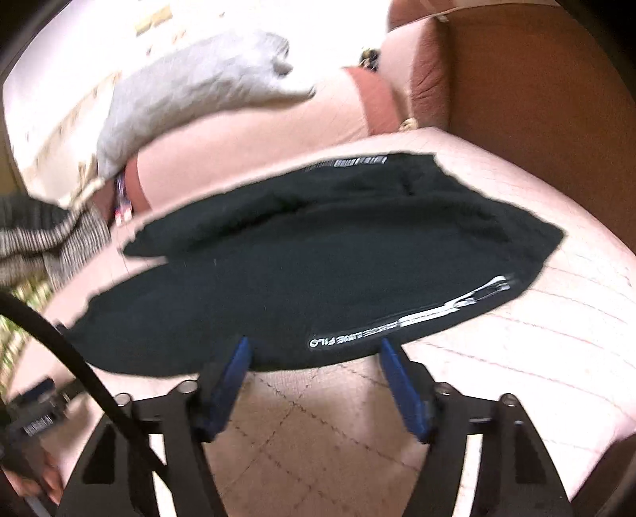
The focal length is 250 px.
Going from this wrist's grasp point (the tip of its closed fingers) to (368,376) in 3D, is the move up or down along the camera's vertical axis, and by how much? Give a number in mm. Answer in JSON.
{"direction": "down", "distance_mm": 23}

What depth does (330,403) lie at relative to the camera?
0.411ft

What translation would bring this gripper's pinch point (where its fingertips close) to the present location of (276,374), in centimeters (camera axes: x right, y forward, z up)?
(-2.5, 1.9, -2.8)

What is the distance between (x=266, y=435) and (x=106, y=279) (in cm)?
41.1

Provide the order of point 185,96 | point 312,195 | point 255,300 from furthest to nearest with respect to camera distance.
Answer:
point 185,96
point 312,195
point 255,300

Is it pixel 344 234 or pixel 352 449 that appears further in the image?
pixel 344 234

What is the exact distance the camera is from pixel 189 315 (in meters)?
0.20

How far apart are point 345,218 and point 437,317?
5.31 inches

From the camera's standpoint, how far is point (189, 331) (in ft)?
0.60

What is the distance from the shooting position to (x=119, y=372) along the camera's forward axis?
171mm

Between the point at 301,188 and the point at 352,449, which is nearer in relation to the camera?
the point at 352,449

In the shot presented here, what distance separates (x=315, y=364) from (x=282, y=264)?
0.10m

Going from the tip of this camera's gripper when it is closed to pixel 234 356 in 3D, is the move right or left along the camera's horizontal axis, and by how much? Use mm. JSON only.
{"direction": "left", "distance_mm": 35}

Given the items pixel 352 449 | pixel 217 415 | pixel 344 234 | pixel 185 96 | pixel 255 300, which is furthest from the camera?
pixel 185 96

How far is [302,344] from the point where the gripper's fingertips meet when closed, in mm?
28

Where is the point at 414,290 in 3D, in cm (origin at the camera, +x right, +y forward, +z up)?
(7.0, 15.8, -1.1)

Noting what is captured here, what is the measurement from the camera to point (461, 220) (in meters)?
0.18

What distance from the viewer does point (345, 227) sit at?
0.23 metres

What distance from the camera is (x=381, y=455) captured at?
3.83 inches

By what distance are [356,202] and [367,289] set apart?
0.349 feet

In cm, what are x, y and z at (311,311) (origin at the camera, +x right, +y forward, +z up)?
(-0.2, 16.9, -2.6)

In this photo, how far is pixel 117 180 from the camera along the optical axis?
1.792 ft

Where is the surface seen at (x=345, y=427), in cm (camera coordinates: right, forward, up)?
(1.7, 11.3, -8.3)

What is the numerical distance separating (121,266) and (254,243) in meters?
0.30

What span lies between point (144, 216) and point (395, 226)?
61.0 centimetres

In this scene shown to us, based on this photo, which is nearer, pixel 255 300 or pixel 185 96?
pixel 255 300

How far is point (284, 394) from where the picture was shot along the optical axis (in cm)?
13.6
